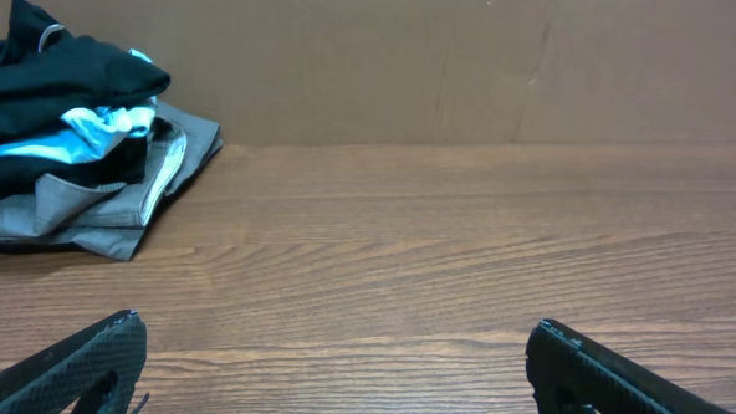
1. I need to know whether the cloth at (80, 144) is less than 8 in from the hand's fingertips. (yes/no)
No.
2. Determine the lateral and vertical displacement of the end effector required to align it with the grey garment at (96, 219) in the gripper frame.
Left: 8.4 in and down: 4.1 in.
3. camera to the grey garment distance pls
Around 13.8 in.
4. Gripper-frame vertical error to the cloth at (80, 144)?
Down: 1.5 in.
